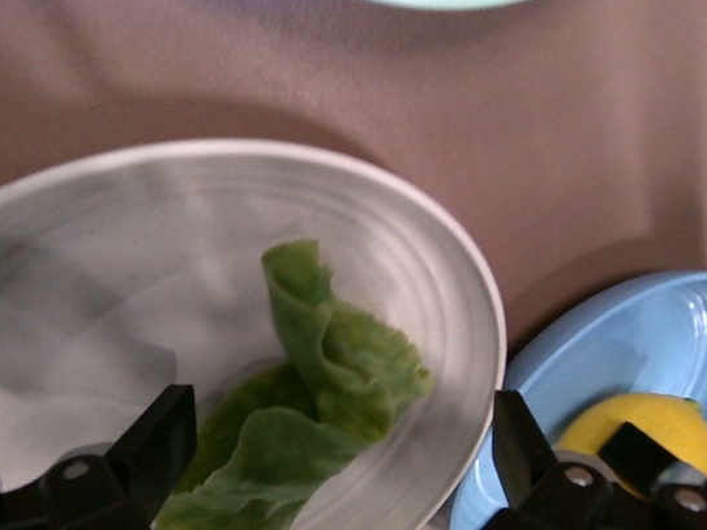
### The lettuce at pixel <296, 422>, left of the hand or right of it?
Hmm, left.

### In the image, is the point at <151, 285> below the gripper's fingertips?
No.

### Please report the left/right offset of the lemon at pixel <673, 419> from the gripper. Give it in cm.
Should be 14.5 centimetres to the right.

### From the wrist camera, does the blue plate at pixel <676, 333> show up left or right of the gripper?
My answer: right.

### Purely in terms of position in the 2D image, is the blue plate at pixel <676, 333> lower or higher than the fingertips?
The blue plate at pixel <676, 333> is higher in the 2D image.

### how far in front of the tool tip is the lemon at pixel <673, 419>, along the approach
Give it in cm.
The lemon at pixel <673, 419> is 6.1 centimetres ahead.

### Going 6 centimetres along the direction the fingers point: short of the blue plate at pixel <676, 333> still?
Yes

